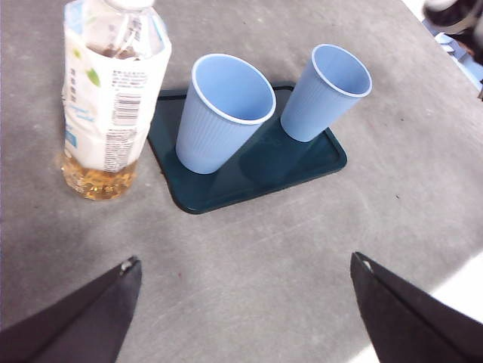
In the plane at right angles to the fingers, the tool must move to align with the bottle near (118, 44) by 8 cm to the left and 8 cm up.
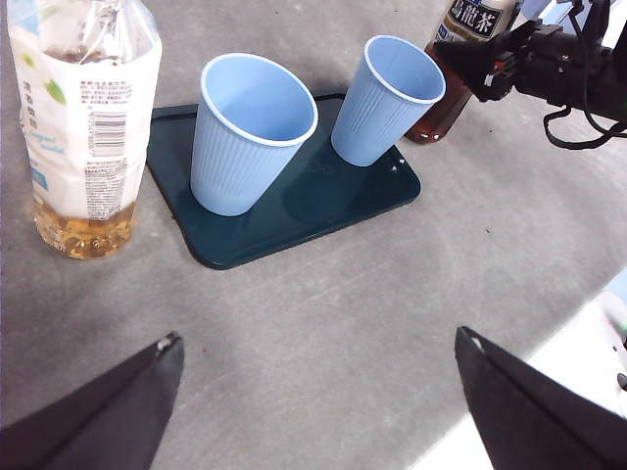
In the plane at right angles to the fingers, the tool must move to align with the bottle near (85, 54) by 10 cm to the left and 8 cm up.
